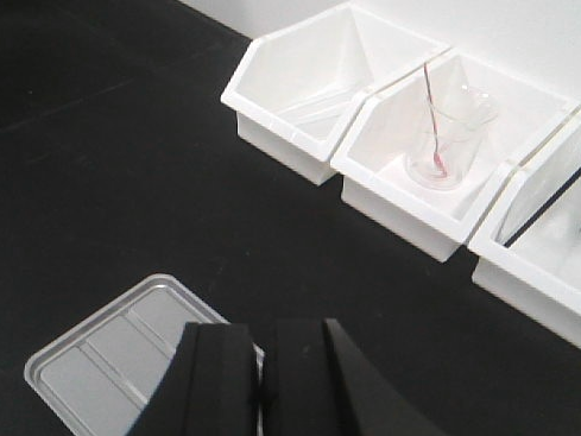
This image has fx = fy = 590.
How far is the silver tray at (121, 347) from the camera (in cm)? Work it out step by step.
True size ~ 14.5 cm
Opposite edges: (61, 419), (177, 281)
Size in the image = sqrt((177 - 61)**2 + (419 - 281)**2) = 180 px
Distance from the camera = focal length * true size / size in the image = 590 * 14.5 / 180 = 47.5 cm
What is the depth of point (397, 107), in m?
0.619
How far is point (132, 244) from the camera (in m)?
0.567
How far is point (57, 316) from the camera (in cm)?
49.7
